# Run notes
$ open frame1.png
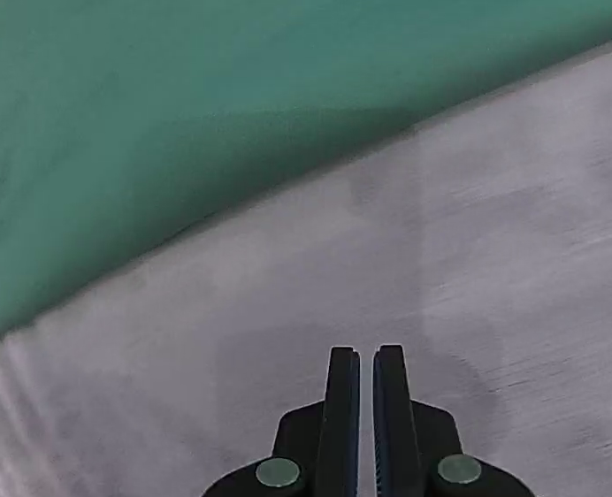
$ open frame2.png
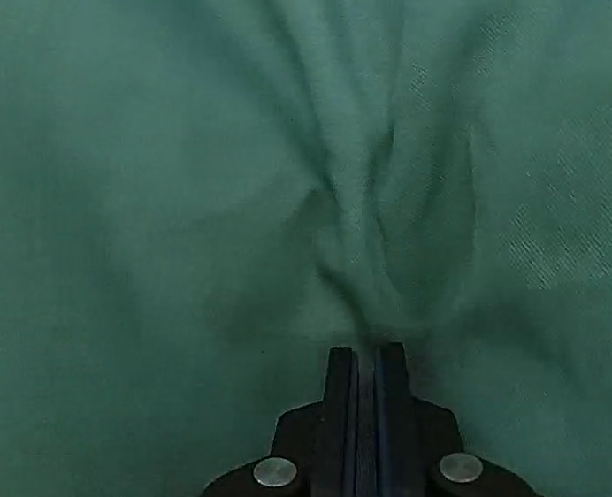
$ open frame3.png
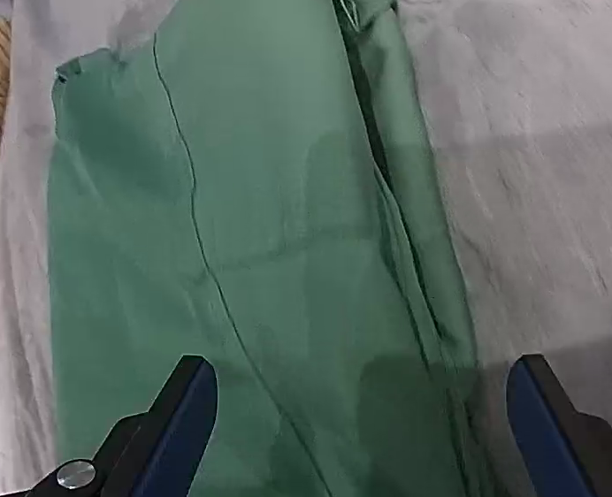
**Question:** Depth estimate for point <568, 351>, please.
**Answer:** Roughly 126 mm

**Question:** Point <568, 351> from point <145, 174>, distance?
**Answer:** Roughly 175 mm

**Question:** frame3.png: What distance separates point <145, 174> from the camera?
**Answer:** Roughly 224 mm

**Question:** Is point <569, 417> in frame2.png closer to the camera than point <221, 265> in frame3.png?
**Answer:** Yes

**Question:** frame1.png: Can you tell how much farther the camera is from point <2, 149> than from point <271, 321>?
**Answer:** Roughly 77 mm

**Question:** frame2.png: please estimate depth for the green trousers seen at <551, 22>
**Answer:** Roughly 86 mm

